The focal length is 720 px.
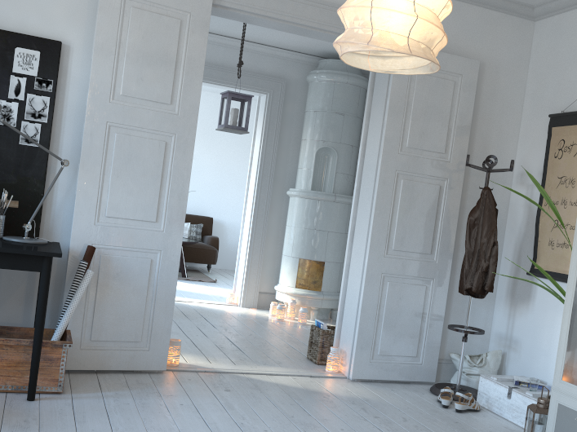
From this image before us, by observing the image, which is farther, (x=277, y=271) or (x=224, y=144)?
(x=224, y=144)

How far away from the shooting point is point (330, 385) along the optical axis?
15.6ft

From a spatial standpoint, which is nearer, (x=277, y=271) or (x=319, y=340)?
(x=319, y=340)

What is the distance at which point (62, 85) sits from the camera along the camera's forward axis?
4338 millimetres

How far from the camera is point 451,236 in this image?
202 inches

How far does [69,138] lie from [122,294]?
98 cm

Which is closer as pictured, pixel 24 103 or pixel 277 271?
pixel 24 103

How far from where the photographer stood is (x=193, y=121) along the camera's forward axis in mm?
4508

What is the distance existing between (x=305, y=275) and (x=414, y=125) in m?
2.90

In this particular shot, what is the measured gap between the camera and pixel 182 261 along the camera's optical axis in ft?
32.8

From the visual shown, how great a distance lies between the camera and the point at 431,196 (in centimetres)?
506

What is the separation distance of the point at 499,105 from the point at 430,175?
0.81 metres

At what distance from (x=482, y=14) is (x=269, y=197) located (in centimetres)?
336

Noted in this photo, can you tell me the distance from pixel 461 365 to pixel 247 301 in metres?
3.38

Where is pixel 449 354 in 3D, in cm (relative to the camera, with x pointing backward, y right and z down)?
(-523, 118, 102)

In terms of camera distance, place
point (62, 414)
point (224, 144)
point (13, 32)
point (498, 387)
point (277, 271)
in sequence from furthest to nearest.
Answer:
point (224, 144) > point (277, 271) > point (498, 387) > point (13, 32) > point (62, 414)

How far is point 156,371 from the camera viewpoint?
4.55m

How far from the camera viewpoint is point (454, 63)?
16.6 feet

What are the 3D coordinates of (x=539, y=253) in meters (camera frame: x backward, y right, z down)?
(-4.93, 1.74, 0.26)

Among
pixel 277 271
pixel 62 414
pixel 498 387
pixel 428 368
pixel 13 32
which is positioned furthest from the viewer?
pixel 277 271

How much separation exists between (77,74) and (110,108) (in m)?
0.31

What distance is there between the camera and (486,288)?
15.6 ft

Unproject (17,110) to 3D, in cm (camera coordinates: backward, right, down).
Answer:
(-421, -153, -60)
